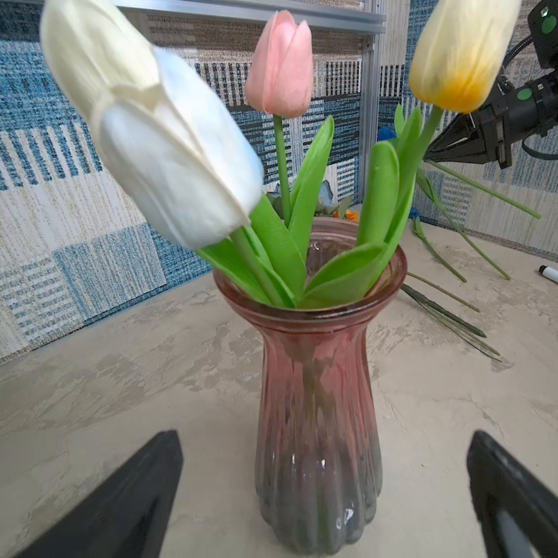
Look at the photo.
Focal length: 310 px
Q1. Scanning the image column by column from left to right, which do you reach first, the pink tulip at pixel 281,74 or the yellow tulip at pixel 467,33?
A1. the pink tulip

Q2. To line the yellow tulip at pixel 467,33 up vertically with the pink tulip at pixel 281,74 in the picture, must the yellow tulip at pixel 467,33 slide to the left?
A2. yes

